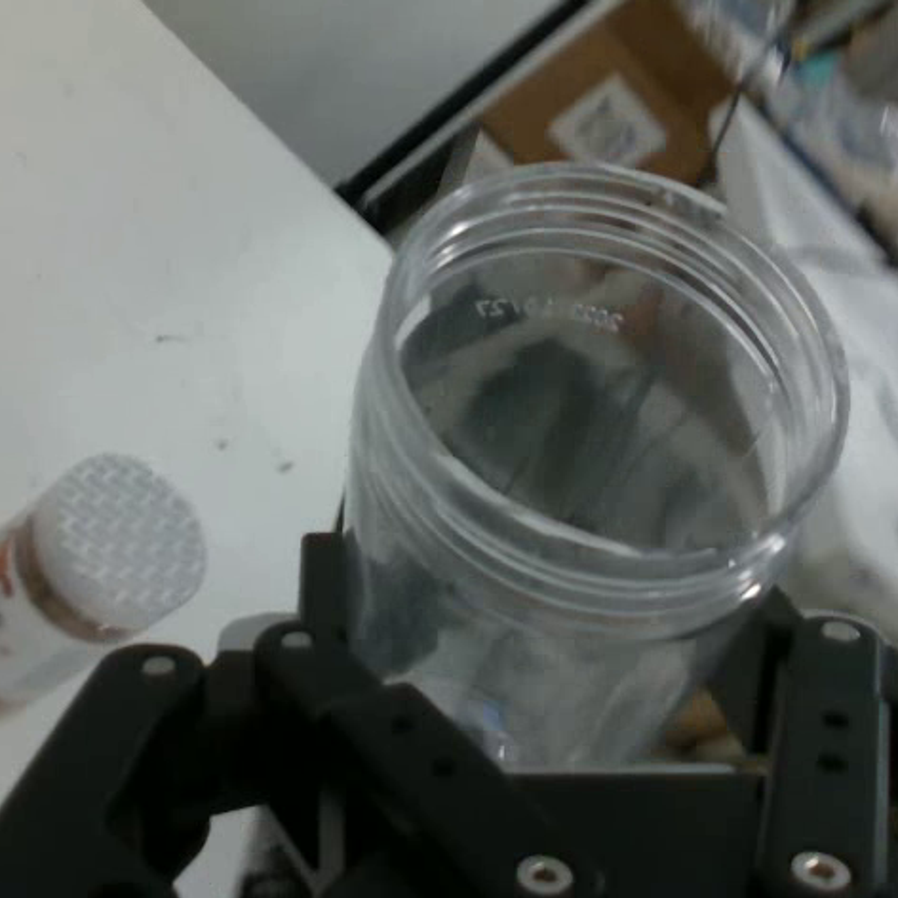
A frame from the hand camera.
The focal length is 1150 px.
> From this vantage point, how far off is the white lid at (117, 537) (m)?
Depth: 0.410 metres.
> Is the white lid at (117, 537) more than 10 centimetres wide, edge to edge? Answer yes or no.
no
